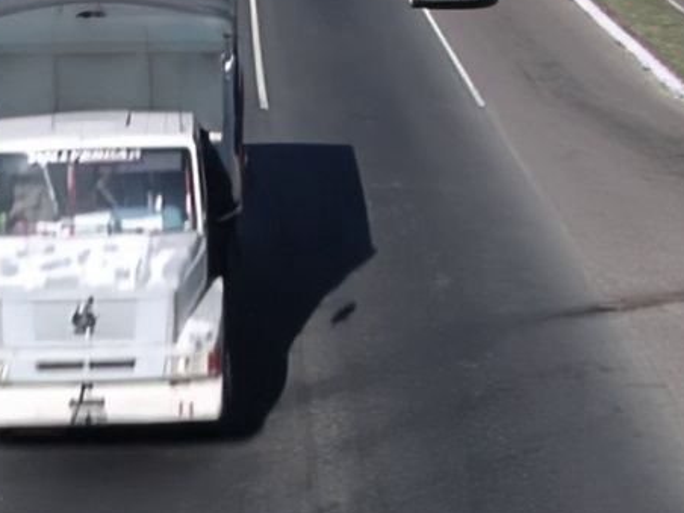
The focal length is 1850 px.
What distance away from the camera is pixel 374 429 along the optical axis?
46.6ft

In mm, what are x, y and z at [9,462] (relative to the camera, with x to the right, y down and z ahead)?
(-2434, 1505, 13555)

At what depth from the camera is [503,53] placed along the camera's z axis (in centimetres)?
2988

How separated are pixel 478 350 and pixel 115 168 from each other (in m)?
3.97

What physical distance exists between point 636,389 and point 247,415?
3189mm

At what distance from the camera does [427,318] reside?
16.9m

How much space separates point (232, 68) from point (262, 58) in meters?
13.5

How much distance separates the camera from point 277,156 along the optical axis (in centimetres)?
2275

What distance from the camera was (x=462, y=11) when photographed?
33629 mm

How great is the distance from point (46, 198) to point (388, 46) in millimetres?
17291

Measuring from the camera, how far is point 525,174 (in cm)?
2228

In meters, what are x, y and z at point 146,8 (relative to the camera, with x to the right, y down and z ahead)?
(-1.74, -2.20, 16.26)

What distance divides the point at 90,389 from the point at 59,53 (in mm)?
3852

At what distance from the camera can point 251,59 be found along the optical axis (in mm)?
29036

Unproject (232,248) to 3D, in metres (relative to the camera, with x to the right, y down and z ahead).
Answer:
(-1.02, -0.07, 17.17)

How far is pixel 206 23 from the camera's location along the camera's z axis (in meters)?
15.9

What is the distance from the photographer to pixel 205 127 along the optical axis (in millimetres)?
15478

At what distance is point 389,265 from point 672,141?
7.13 metres
